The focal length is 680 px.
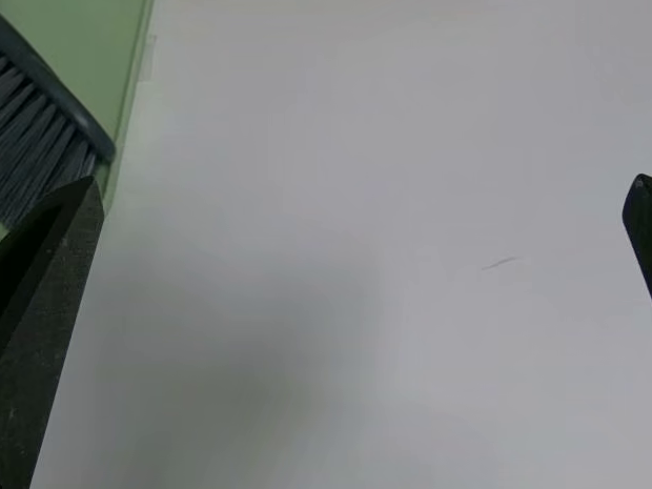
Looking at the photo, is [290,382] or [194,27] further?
[194,27]

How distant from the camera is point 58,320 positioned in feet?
0.322

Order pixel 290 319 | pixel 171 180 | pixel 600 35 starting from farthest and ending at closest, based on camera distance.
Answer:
pixel 600 35
pixel 171 180
pixel 290 319

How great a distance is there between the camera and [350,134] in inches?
14.62

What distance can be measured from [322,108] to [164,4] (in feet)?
0.379

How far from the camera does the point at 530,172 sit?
369 millimetres

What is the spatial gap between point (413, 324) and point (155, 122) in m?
0.175

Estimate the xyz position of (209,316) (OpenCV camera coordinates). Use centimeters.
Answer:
(-5.7, 3.5, 33.1)

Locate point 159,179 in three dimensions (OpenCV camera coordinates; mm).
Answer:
(-88, -34, 355)

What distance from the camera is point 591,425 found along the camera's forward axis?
0.324 m

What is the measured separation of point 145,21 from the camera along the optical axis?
384 millimetres

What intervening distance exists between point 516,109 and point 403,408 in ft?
0.584

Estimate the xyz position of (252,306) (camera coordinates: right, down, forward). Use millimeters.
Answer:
(-36, 30, 334)

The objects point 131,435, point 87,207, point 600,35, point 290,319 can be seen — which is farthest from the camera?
point 600,35

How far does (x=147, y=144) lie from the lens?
0.362m

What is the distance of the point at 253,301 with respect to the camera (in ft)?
1.100

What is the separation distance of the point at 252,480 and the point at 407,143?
18.9 centimetres

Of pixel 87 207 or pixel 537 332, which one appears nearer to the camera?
pixel 87 207

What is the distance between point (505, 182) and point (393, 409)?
135mm

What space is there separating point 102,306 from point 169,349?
4.0cm

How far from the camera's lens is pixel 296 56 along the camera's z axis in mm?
387

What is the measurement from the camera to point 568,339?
0.338 m

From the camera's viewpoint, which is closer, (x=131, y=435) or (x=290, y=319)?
(x=131, y=435)
